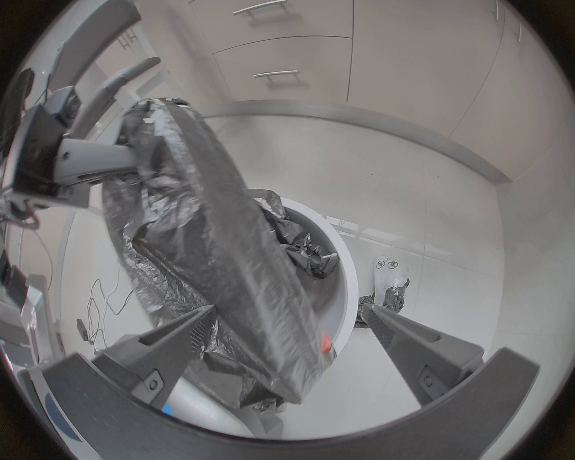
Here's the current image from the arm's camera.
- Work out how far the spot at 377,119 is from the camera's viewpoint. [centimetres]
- 46.2 cm
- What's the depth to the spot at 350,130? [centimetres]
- 52.2 cm
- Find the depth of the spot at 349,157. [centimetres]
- 48.3 cm
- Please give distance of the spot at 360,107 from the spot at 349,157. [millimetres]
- 180 mm
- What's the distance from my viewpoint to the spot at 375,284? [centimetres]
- 33.5 cm
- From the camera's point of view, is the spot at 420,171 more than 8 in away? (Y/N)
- Y
